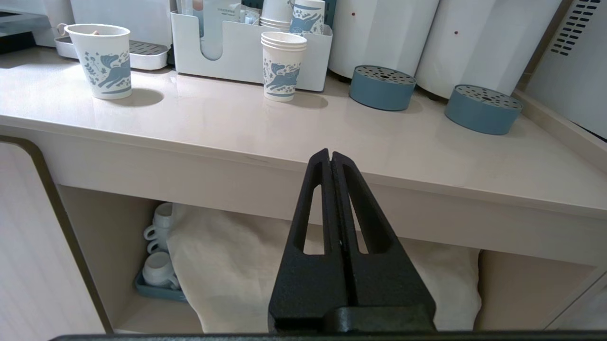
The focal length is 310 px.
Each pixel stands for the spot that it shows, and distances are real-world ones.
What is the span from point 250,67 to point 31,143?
34.2 cm

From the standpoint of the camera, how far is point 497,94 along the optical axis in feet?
1.947

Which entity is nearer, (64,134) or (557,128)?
(64,134)

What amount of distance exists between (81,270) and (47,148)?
0.244m

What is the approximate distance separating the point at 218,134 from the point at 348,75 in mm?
360

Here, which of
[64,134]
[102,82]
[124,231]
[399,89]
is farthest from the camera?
[124,231]

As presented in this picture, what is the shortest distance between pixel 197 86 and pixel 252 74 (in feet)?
0.333

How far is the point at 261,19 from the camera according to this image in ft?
1.947

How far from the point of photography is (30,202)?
1.453 ft

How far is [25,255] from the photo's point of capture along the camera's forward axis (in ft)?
1.668

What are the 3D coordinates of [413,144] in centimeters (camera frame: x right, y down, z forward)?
(16.2, -4.4, 46.1)

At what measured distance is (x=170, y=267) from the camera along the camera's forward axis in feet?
2.328

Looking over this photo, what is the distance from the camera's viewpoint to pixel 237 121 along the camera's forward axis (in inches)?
17.55

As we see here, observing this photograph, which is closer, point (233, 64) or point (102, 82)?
point (102, 82)

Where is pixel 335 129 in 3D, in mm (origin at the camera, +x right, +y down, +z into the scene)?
(47, -68, 468)

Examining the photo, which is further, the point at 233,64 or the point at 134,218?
the point at 134,218

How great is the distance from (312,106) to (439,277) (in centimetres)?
45.6

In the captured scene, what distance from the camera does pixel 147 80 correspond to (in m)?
0.529

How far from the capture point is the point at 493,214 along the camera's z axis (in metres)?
0.402

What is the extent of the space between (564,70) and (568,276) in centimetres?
43.6

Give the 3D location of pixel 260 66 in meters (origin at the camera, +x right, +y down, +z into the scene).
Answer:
(-0.080, -0.196, 0.564)

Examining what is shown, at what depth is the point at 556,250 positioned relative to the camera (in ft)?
1.429

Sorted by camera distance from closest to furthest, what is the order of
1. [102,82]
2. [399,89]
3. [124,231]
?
1. [102,82]
2. [399,89]
3. [124,231]
